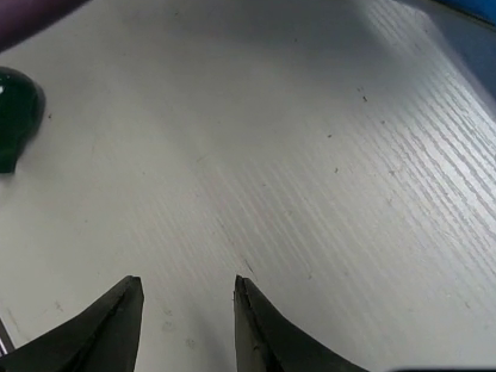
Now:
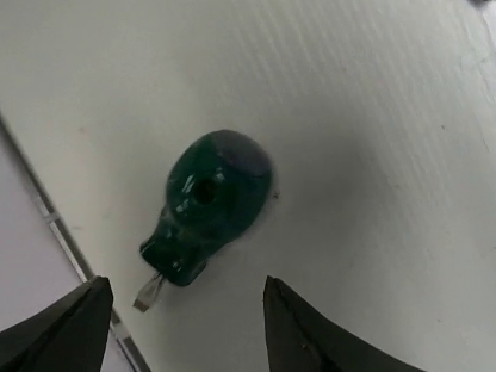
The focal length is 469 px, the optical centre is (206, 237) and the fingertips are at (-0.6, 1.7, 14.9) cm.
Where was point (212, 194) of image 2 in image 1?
out of view
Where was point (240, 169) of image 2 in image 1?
[9, 78]
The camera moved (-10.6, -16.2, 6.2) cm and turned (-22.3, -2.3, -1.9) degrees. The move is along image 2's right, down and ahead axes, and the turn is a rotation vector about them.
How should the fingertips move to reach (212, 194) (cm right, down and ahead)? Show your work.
Same point in image 1: out of view, so can't triangulate
Depth by eye: about 14.9 cm
Right of the camera = (x - centre x) * depth / focal length = (212 - 206) * 14.9 / 469 = 0.2 cm
Down from the camera = (y - centre y) * depth / focal length = (194 - 237) * 14.9 / 469 = -1.4 cm
Offset = (right, down, depth) - fingertips = (0.2, -1.4, 14.9) - (-0.6, 1.7, 14.9) = (0.8, -3.1, 0.0) cm
Between the fingers? no
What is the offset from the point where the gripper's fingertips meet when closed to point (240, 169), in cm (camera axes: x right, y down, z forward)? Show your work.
Same point in image 1: (9, 78)
Lens distortion: small
Corrected for the turn = (9, 78) rotated by (22.3, 2.3, 1.9) degrees = (-6, -174)
Parallax in y = -174 - 169 = -343 px
Pixels from centre = -174 - 237 = -411 px
Depth = (focal length * move down - pixels from centre * move ahead) / parallax = (469 * (-16.2) - (-411) * 6.2) / (-343) = (-7597.8 - (-2548.2)) / (-343) = -5049.6 / (-343) = 14.7 cm
Right of the camera = (x - centre x) * depth / focal length = (240 - 206) * 14.7 / 469 = 1.1 cm
Down from the camera = (y - centre y) * depth / focal length = (169 - 237) * 14.7 / 469 = -2.1 cm
Offset = (right, down, depth) - fingertips = (1.1, -2.1, 14.7) - (-0.6, 1.7, 14.9) = (1.7, -3.8, -0.2) cm
Between the fingers? no
